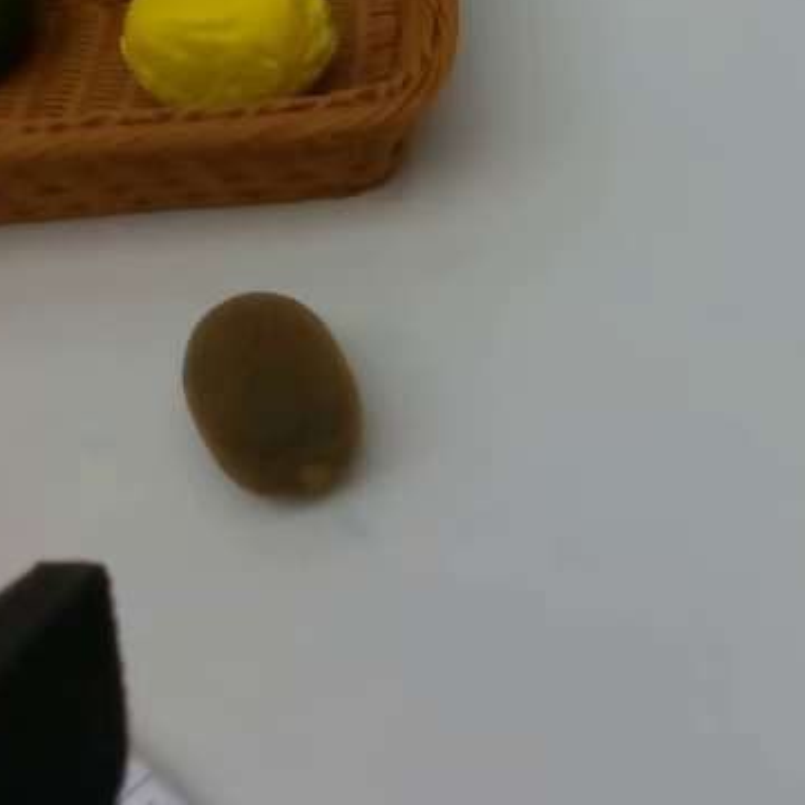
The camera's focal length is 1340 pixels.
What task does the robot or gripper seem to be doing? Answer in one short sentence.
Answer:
It seems to be picking up fruit and putting it in a basket.
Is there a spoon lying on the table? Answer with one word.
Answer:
No
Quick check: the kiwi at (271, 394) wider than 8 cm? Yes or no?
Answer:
No.
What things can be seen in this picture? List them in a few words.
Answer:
Kiwi, woven basket, yellow object, dark gripper part, white table
